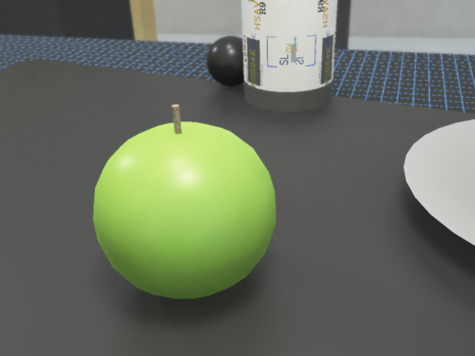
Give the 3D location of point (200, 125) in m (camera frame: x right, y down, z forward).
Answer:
(-0.014, -0.019, 0.185)

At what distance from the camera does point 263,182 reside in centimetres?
17.7

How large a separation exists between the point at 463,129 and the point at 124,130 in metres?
0.213

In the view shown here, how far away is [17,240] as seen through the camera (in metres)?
0.233

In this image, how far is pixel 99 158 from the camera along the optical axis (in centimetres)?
30.5

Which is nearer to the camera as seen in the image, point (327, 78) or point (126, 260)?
point (126, 260)

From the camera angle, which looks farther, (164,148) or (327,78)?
(327,78)

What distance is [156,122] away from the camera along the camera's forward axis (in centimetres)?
35.2

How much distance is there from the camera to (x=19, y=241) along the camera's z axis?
232mm

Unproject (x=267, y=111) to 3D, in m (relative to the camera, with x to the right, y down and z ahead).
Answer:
(0.022, -0.048, 0.360)

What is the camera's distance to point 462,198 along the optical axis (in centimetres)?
23.2

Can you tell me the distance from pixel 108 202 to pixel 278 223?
0.094 metres

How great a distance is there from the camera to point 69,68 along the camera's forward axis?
1.562 feet

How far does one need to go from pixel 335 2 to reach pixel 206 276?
243mm

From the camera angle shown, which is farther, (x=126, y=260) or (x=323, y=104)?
(x=323, y=104)

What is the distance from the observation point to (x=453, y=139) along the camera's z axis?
0.908 ft

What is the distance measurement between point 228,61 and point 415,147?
0.175 meters
